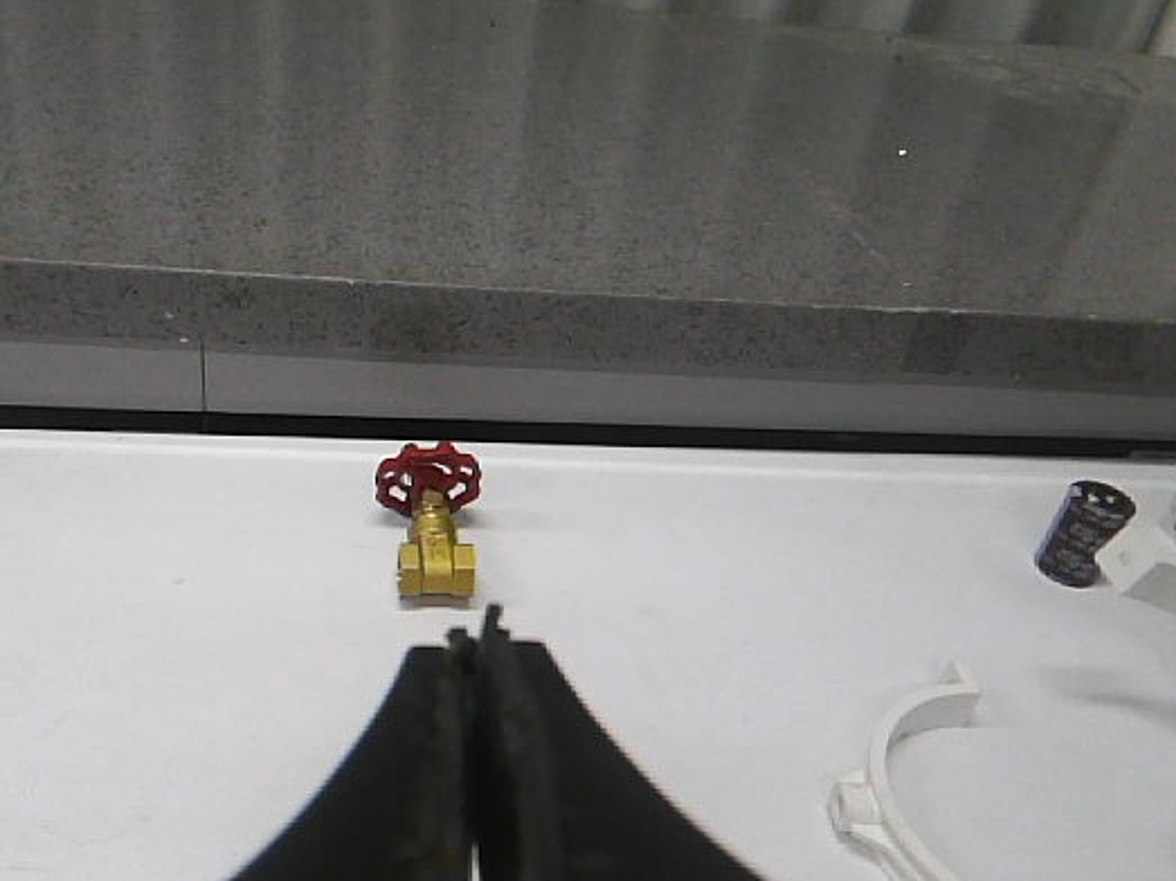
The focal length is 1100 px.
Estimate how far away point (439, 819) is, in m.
0.085
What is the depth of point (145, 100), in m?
0.731
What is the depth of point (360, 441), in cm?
60.3
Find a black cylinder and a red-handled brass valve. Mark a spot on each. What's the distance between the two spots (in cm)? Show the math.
Black cylinder: at (1093, 511), depth ≈ 52.9 cm
Red-handled brass valve: at (426, 484), depth ≈ 53.0 cm
Offset across the image ≈ 31.8 cm
Depth offset = 53.0 - 52.9 = 0.1 cm
Straight-line distance = √(offset across the image² + depth offset²) = √(31.8² + 0.1²) = 31.8 cm
